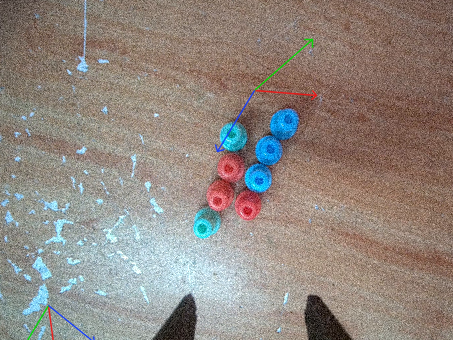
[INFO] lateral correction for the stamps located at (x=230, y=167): left: 20 millimetres
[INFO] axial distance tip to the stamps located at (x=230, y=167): 114 millimetres
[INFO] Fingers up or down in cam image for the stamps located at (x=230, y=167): up
